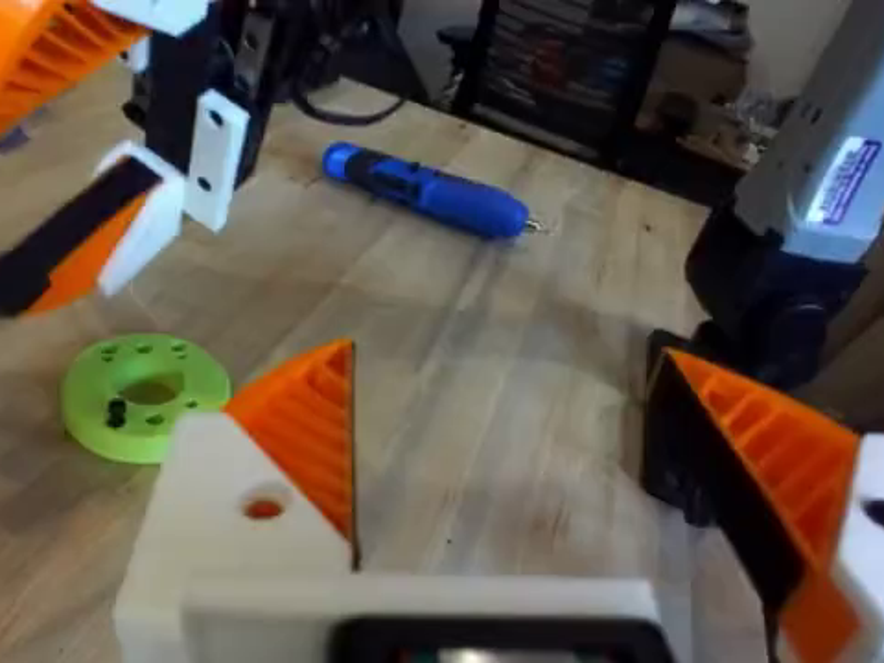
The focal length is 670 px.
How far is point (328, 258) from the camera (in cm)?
56.1
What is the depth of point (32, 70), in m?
0.185
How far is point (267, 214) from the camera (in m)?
0.600
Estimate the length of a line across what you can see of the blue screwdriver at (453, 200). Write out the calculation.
Real size ≈ 24.0 cm
Edge pixels: (325, 158), (540, 229)
Size in pixels = √((540 - 325)² + (229 - 158)²) = 226 px
